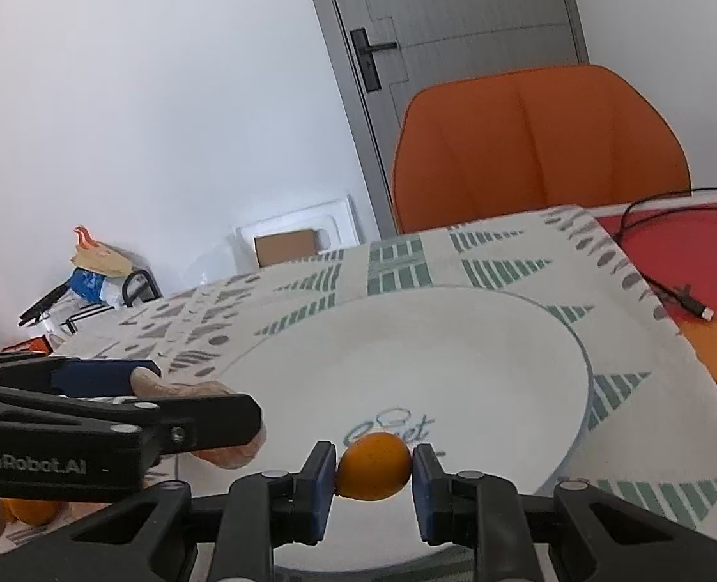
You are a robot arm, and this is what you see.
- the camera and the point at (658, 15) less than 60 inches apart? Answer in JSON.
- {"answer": true}
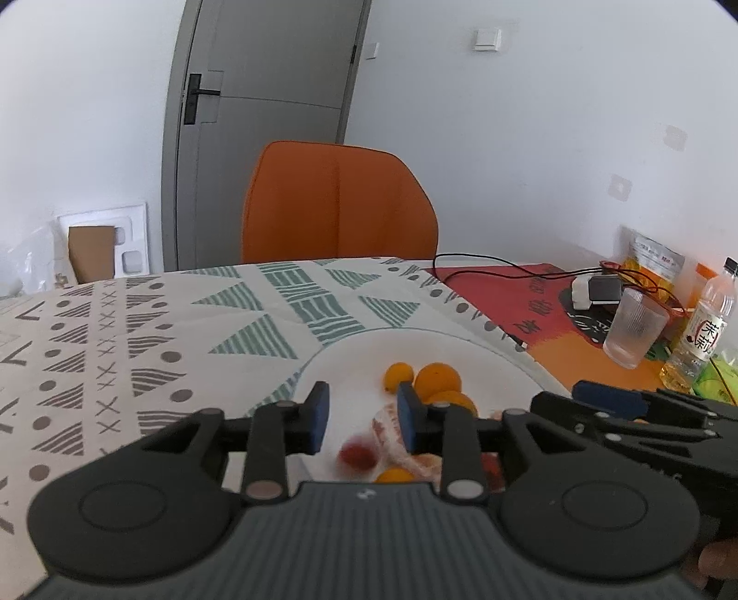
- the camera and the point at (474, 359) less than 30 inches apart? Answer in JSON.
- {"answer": true}
